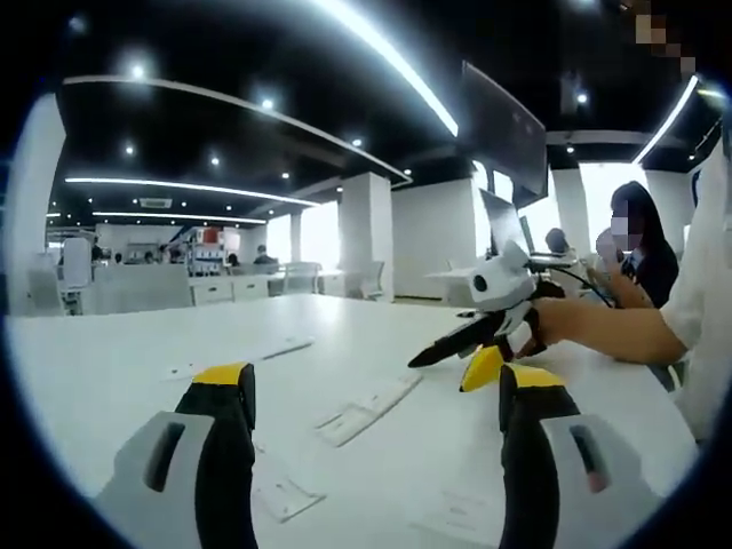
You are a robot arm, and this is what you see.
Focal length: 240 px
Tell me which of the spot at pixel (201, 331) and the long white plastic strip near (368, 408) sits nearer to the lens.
the long white plastic strip near (368, 408)
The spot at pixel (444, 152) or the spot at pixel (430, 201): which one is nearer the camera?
the spot at pixel (444, 152)
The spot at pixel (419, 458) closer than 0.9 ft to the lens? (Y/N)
Y
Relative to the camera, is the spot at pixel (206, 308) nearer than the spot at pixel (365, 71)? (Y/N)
Y
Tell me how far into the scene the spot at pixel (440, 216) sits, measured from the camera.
14.6 ft
